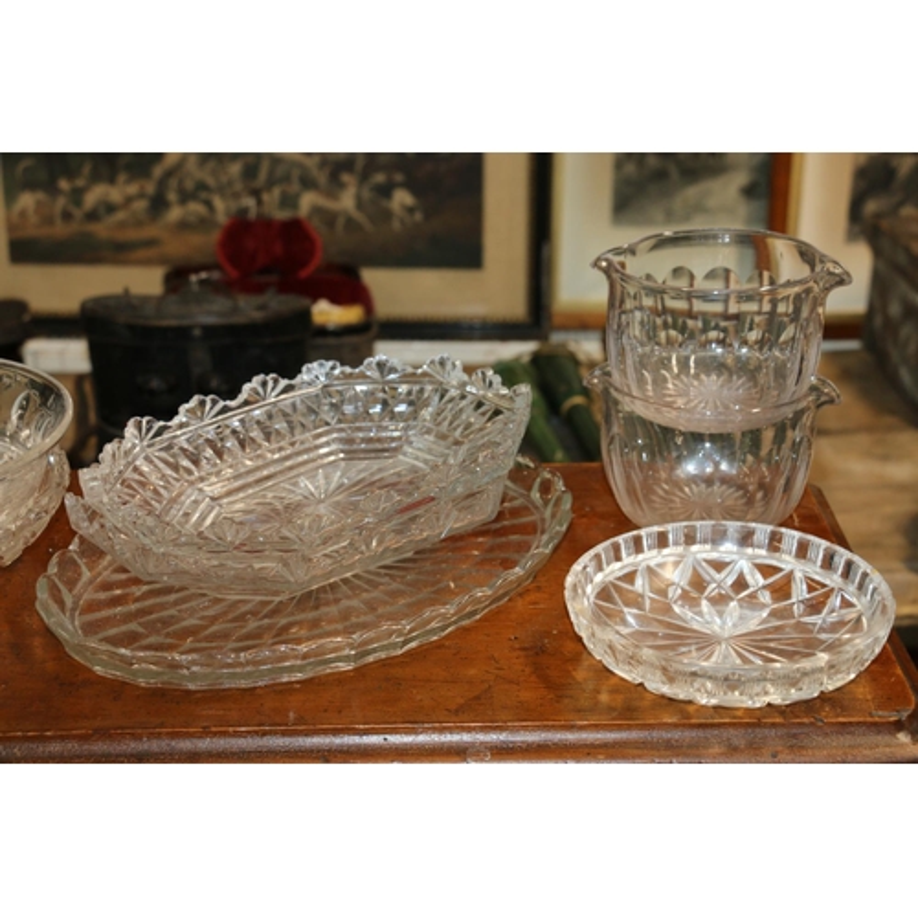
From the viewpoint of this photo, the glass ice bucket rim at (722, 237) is 1.16 metres away.
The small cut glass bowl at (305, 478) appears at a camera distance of 1.15 metres.
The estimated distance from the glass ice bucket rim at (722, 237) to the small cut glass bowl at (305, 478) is 0.29 metres.
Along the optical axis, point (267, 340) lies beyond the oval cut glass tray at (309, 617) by 0.54 metres.
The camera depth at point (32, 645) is 1.03 metres.
